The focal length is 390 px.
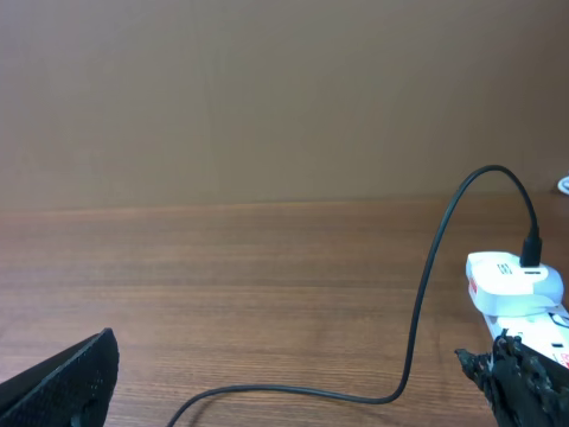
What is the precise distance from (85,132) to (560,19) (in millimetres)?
718

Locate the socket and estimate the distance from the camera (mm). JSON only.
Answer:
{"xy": [520, 291], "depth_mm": 300}

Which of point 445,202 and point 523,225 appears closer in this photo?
point 523,225

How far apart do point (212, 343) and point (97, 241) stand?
1.038 ft

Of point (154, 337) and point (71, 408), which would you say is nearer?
point (71, 408)

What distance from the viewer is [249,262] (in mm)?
484

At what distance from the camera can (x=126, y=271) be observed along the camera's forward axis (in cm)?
50.0

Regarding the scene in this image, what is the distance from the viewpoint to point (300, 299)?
406 millimetres

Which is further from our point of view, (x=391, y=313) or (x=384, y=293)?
(x=384, y=293)

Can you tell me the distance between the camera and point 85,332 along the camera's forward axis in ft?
1.30

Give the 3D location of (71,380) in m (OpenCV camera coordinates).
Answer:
(-0.043, 0.033, 0.079)

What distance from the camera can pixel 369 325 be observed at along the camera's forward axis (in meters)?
0.36

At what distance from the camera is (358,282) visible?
42.0 cm

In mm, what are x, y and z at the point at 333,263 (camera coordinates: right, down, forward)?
(60, 60, 459)

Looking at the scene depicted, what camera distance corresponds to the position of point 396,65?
1.747ft

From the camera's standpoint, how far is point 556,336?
0.29m

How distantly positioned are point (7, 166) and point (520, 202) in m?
0.86

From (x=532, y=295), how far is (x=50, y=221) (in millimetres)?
715
